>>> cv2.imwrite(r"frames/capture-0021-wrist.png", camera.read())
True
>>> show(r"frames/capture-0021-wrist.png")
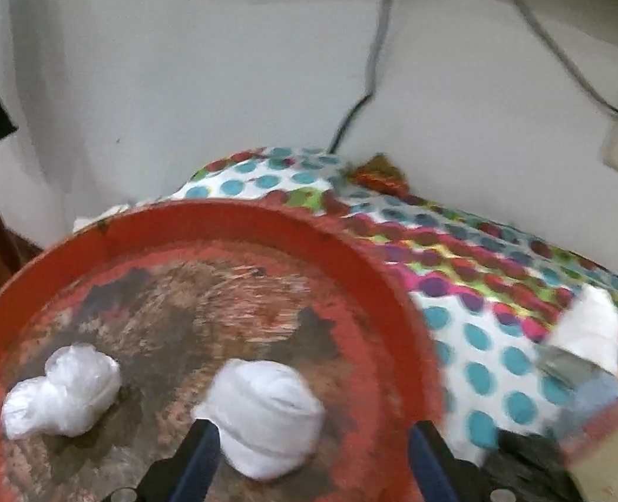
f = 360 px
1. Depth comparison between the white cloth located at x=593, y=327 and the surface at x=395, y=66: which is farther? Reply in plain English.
the surface at x=395, y=66
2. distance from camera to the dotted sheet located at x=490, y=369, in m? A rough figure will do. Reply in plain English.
Looks like 0.21 m.
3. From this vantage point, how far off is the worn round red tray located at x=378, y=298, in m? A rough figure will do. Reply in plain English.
Looks like 0.23 m.
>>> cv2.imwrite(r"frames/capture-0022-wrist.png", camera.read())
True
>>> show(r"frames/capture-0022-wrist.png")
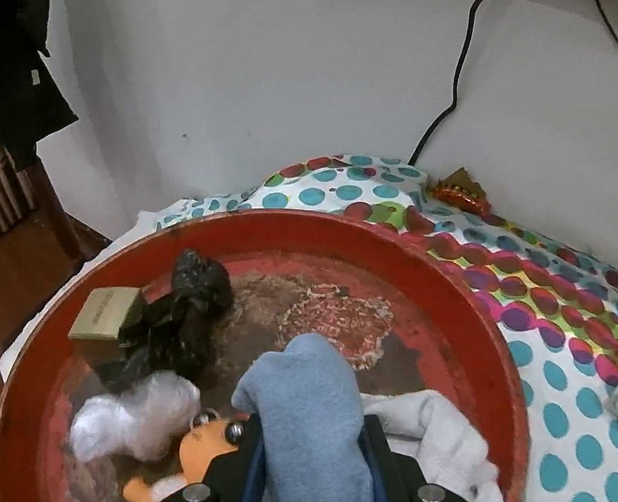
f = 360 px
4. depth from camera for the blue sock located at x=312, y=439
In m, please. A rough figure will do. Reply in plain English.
I'd say 0.09 m.
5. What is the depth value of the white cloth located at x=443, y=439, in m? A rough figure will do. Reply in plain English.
Approximately 0.10 m.
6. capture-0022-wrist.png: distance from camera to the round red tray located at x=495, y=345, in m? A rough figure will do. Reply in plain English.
That's 0.18 m.
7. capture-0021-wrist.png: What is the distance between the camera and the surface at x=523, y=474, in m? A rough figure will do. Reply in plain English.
Estimated at 0.12 m.
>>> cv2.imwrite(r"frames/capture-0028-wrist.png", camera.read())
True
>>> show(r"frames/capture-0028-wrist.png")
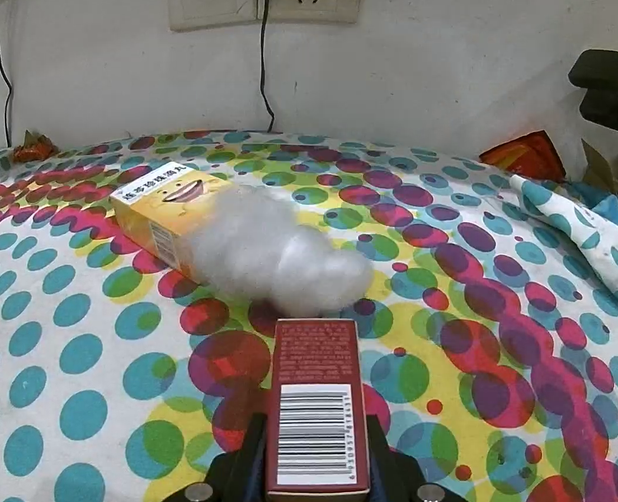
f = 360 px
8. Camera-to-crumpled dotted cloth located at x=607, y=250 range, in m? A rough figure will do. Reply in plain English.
About 0.18 m.
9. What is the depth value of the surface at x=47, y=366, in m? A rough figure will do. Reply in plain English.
It's roughly 0.14 m from the lens.
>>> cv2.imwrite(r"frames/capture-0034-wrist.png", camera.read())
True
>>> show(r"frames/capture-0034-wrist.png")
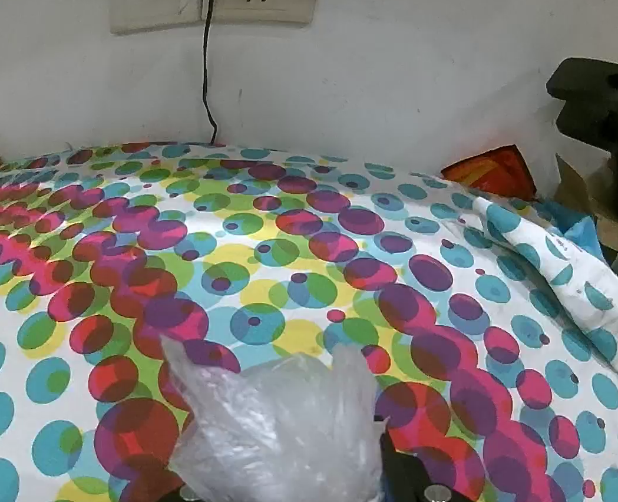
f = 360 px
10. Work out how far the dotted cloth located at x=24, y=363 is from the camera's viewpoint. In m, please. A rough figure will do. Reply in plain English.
Looks like 0.13 m.
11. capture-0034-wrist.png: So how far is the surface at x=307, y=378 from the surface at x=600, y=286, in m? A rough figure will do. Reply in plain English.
0.20 m or so.
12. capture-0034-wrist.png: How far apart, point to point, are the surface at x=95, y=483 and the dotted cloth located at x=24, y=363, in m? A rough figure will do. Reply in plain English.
About 0.07 m apart.
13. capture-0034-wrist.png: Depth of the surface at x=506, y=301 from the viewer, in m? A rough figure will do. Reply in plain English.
Approximately 0.19 m.
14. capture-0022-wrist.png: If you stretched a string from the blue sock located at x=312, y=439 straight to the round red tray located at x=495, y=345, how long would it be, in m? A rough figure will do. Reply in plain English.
Roughly 0.14 m in a straight line.
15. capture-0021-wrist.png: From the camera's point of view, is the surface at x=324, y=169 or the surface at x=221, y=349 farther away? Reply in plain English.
The surface at x=324, y=169 lies farther out.
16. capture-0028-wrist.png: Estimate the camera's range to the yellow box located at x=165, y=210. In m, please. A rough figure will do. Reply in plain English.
It's roughly 0.18 m from the lens.
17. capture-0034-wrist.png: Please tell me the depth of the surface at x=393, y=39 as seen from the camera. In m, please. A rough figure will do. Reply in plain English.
Roughly 0.25 m.
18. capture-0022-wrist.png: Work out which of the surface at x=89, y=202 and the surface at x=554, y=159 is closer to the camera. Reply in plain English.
The closer one is the surface at x=554, y=159.
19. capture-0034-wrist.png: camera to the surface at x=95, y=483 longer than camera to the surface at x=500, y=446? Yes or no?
No.
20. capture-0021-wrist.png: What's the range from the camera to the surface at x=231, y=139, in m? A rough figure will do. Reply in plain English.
Somewhere near 0.49 m.
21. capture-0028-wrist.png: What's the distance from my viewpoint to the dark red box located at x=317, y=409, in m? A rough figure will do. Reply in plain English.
The camera is 0.10 m from the dark red box located at x=317, y=409.
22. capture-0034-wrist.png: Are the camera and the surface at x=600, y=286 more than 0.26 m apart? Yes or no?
No.
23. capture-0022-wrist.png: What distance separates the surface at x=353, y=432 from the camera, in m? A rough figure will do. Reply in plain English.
That's 0.09 m.
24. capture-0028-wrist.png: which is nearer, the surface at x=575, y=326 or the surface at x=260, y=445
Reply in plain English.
Looks like the surface at x=260, y=445.
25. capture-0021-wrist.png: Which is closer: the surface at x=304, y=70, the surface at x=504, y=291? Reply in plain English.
the surface at x=504, y=291
